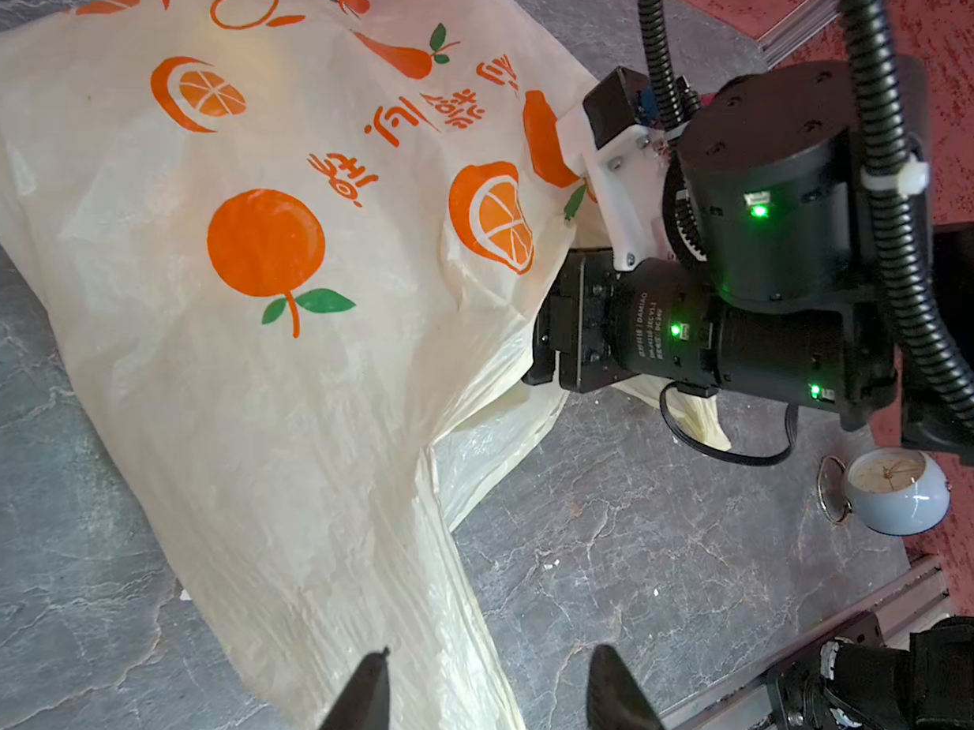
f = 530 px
Your fingertips get to the plastic bag at <271, 188> if you move the hand 8.4 centimeters left, 5.5 centimeters up and 15.1 centimeters forward.
